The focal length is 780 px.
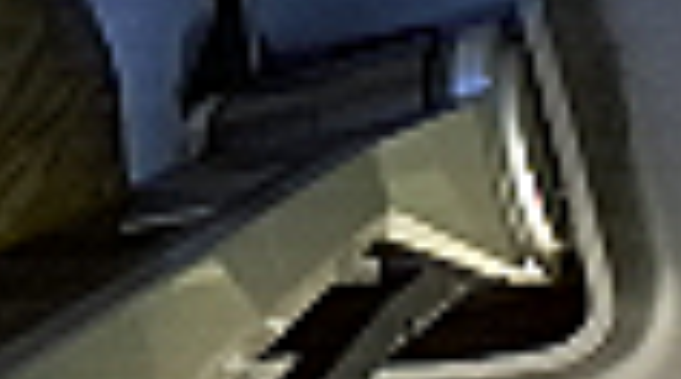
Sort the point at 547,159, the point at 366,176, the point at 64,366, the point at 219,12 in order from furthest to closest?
the point at 219,12 → the point at 547,159 → the point at 366,176 → the point at 64,366

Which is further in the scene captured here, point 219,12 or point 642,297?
point 219,12

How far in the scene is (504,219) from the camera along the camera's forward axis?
34.6 centimetres

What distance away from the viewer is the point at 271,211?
220 millimetres

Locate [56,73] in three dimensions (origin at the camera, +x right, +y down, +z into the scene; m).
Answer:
(-0.102, -0.042, 0.279)

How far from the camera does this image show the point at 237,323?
7.98 inches

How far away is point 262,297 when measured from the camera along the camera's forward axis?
214 mm

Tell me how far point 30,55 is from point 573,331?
0.915ft

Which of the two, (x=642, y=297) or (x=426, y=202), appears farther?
(x=642, y=297)

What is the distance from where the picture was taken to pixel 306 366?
10.37 inches

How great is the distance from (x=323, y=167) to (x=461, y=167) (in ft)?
0.277

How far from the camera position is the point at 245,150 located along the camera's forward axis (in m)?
0.370

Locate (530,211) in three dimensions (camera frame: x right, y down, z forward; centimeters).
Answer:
(8.5, 0.9, 35.0)

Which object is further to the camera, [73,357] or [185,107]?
[185,107]

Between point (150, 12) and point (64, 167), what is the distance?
10.45 inches

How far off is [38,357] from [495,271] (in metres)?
0.226

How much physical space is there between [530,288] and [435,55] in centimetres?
14.0

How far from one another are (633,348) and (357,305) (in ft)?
0.599

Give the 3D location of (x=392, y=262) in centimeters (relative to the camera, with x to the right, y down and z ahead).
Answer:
(2.0, 2.8, 31.0)

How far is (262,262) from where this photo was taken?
0.214 metres

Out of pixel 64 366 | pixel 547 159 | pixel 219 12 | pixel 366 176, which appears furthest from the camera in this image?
pixel 219 12

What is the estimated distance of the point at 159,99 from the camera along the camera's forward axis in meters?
0.529

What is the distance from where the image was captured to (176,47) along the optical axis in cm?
51.9
